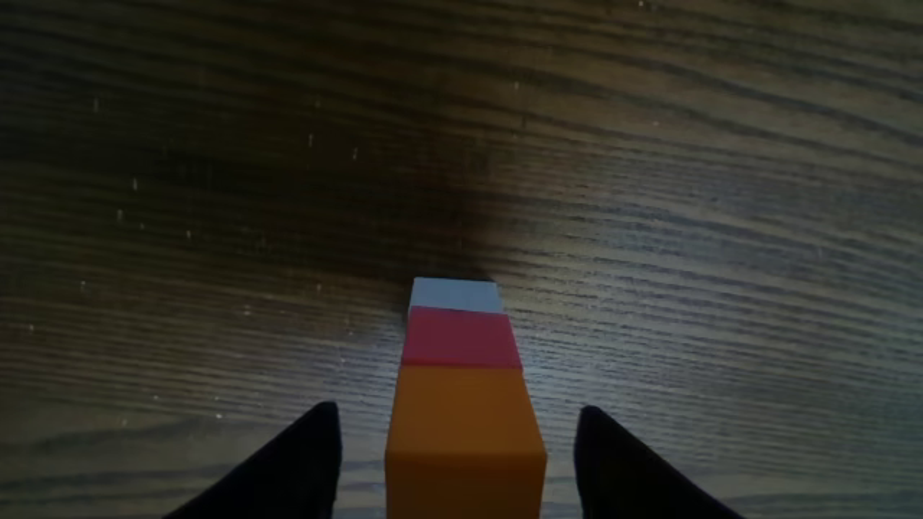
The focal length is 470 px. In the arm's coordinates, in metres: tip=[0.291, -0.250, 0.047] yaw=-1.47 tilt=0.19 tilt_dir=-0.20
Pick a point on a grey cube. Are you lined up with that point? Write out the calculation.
Grey cube: pixel (455, 294)
Spot straight below the gripper: (453, 432)
Offset right in the picture ≈ 0.001 m
Offset up in the picture ≈ 0.014 m
Picture right, in the arm's axes = (cos(yaw), sin(yaw)) = (cos(-1.47), sin(-1.47)) = (0.101, -0.995)
Picture up, in the arm's axes = (-sin(yaw), cos(yaw)) = (0.995, 0.101)
Move = offset right * picture right + offset up * picture up = 0.001 * (0.101, -0.995) + 0.014 * (0.995, 0.101) = (0.014, 0.000) m
New position = tip + move = (0.291, -0.250) + (0.014, 0.000) = (0.305, -0.250) m
Length of the move = sqrt(0.014^2 + 0.000^2) = 0.014 m
Lined up (within 0.02 m)? 0.014 < 0.02, so yes
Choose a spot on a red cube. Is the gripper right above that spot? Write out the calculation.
Red cube: pixel (457, 336)
Spot straight below the gripper: (453, 432)
Offset right in the picture ≈ 0.001 m
Offset up in the picture ≈ 0.014 m
Picture right, in the arm's axes = (cos(yaw), sin(yaw)) = (cos(-1.47), sin(-1.47)) = (0.101, -0.995)
Picture up, in the arm's axes = (-sin(yaw), cos(yaw)) = (0.995, 0.101)
Move = offset right * picture right + offset up * picture up = 0.001 * (0.101, -0.995) + 0.014 * (0.995, 0.101) = (0.014, 0.000) m
New position = tip + move = (0.291, -0.250) + (0.014, 0.000) = (0.305, -0.250) m
Length of the move = sqrt(0.014^2 + 0.000^2) = 0.014 m
Lined up (within 0.02 m)? 0.014 < 0.02, so yes
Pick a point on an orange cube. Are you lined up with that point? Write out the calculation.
Orange cube: pixel (462, 431)
Spot straight below the gripper: (453, 432)
Offset right in the picture ≈ 0.000 m
Offset up in the picture ≈ 0.012 m
Picture right, in the arm's axes = (cos(yaw), sin(yaw)) = (cos(-1.47), sin(-1.47)) = (0.101, -0.995)
Picture up, in the arm's axes = (-sin(yaw), cos(yaw)) = (0.995, 0.101)
Move = offset right * picture right + offset up * picture up = 0.000 * (0.101, -0.995) + 0.012 * (0.995, 0.101) = (0.012, 0.001) m
New position = tip + move = (0.291, -0.250) + (0.012, 0.001) = (0.303, -0.249) m
Length of the move = sqrt(0.012^2 + 0.001^2) = 0.012 m
Lined up (within 0.02 m)? 0.012 < 0.02, so yes
